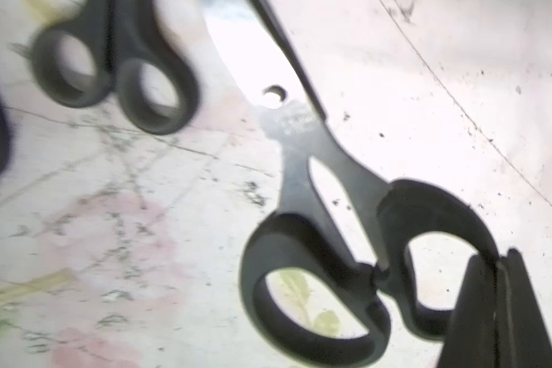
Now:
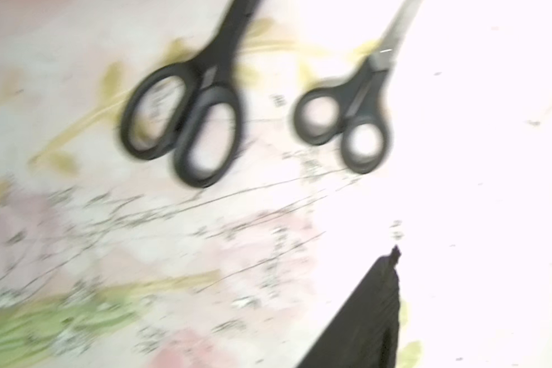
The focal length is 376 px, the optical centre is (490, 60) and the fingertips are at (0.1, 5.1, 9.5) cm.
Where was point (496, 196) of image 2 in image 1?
[375, 130]
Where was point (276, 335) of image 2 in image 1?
[165, 323]
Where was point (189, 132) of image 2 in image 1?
out of view
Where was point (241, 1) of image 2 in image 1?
out of view
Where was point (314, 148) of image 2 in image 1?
[98, 108]
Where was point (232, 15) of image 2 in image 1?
out of view
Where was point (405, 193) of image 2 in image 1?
[248, 145]
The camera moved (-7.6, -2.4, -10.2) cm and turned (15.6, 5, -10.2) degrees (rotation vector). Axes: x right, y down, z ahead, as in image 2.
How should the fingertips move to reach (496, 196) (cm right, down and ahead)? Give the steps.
In image 1: (375, 130)
Lens distortion: small
Corrected for the turn = (375, 130) rotated by (-15.6, -5, 10.2) degrees = (304, 220)
Disparity in x = 304 − 496 = -192 px
Pixels from centre = 304 − 490 = -186 px
Depth = (focal length × move right − pixels from centre × move ahead) / disparity = (376 × (-7.6) − (-186) × (-10.2)) / (-192) = (-2857.6 − 1897.2) / (-192) = -4754.8 / (-192) = 24.8 cm
Right of the camera ≈ 0.4 cm
Down from the camera ≈ 8.4 cm
From the fingertips = (right, down, depth) − fingertips = (0.4, 8.4, 24.8) − (0.1, 5.1, 9.5) = (0.3, 3.3, 15.3) cm
Is that point where the fingertips would close? no
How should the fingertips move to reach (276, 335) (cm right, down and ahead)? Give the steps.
In image 1: (165, 323)
Lens distortion: small
Corrected for the turn = (165, 323) rotated by (-15.6, -5, 10.2) degrees = (-74, 461)
Disparity in x = -74 − 276 = -350 px
Pixels from centre = -74 − 490 = -564 px
Depth = (focal length × move right − pixels from centre × move ahead) / disparity = (376 × (-7.6) − (-564) × (-10.2)) / (-350) = (-2857.6 − 5752.8) / (-350) = -8610.4 / (-350) = 24.6 cm
Right of the camera ≈ -14.1 cm
Down from the camera ≈ 16.9 cm
From the fingertips = (right, down, depth) − fingertips = (-14.1, 16.9, 24.6) − (0.1, 5.1, 9.5) = (-14.2, 11.8, 15.1) cm
Is that point where the fingertips would close? no
